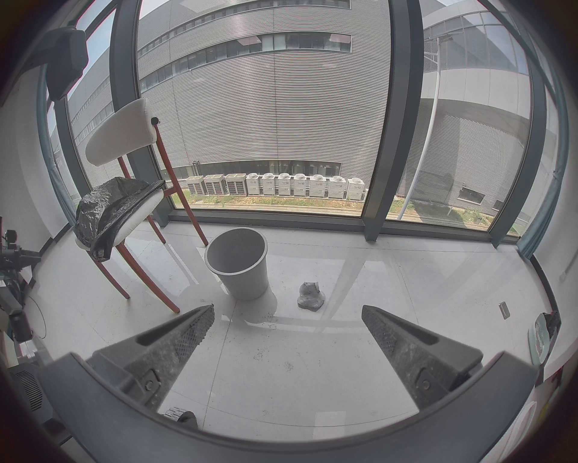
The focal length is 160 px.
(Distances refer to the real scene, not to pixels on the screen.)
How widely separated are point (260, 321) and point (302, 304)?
6.53 inches

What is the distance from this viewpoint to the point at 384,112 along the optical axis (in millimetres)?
494

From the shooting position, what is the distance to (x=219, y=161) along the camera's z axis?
2.452ft

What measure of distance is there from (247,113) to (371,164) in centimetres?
62.0

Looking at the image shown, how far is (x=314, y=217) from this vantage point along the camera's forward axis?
2.923ft

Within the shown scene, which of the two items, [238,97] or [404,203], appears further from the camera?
[404,203]

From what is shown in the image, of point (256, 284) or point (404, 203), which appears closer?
point (256, 284)

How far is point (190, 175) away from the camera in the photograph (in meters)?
0.82

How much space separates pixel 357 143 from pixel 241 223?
758 mm

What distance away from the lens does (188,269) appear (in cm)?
68.4

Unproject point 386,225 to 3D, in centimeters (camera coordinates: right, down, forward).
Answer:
(56.5, -3.9, 81.9)

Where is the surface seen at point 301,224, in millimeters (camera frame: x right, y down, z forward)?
(72, -46, 873)

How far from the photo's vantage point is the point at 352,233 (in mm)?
862

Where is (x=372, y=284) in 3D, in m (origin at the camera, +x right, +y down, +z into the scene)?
(0.367, 0.225, 0.620)

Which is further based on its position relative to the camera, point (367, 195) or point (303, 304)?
point (367, 195)

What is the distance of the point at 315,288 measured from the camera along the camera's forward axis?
55.8cm

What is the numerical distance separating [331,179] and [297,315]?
64.0 cm

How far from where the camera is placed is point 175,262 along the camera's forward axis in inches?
28.03

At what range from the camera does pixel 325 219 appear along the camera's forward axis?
88.1 cm

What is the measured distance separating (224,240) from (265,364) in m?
0.47

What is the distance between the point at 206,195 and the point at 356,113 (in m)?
0.92
